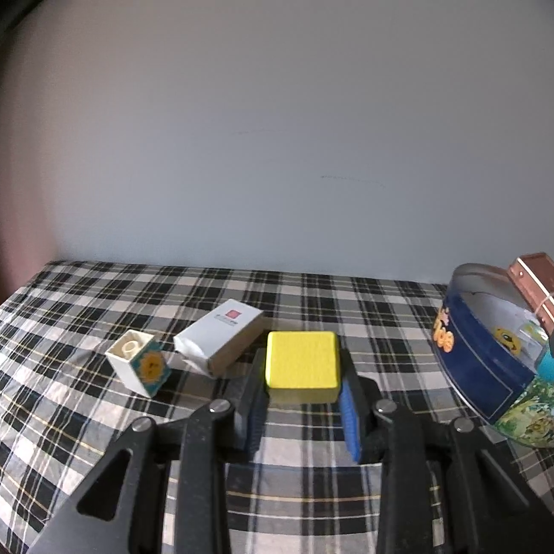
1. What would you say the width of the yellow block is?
2.8 centimeters
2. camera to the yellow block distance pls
9.8 centimeters
